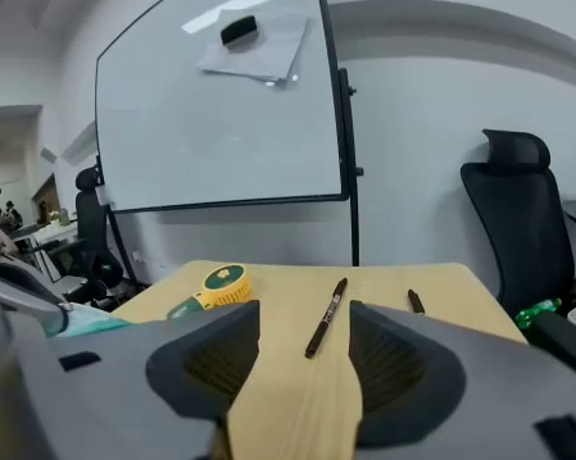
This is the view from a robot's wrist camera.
- I wonder if the spot at (330, 376) is further away from the camera than the spot at (453, 67). Reply YES or NO.
- NO
- How far is the spot at (131, 253) from me, looking through this camera?
- about 57.9 inches
- The spot at (344, 214) is how far from the camera?
- about 30.9 inches
- How much larger is the depth of the spot at (175, 90) than that of the spot at (313, 332)?
- about 11.0 inches
- please estimate depth for the spot at (463, 128)
- about 19.9 inches
